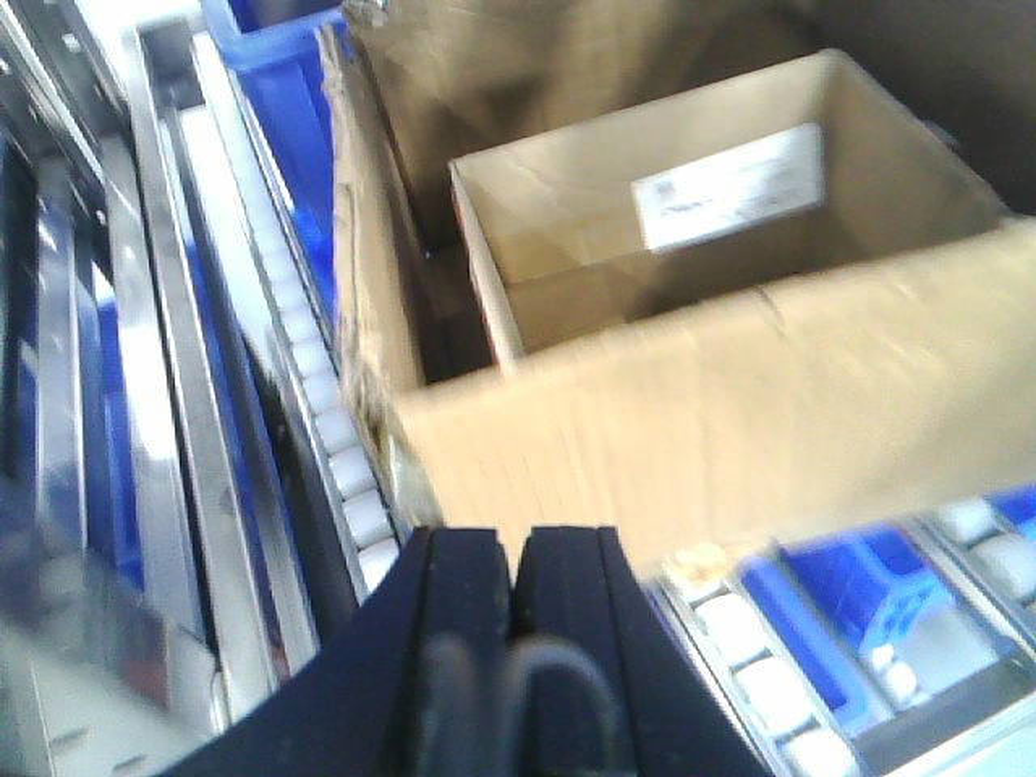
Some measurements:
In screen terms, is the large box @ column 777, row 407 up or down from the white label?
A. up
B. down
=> B
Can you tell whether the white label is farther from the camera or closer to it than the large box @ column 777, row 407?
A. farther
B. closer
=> A
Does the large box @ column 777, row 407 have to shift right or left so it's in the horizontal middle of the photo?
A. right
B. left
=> B
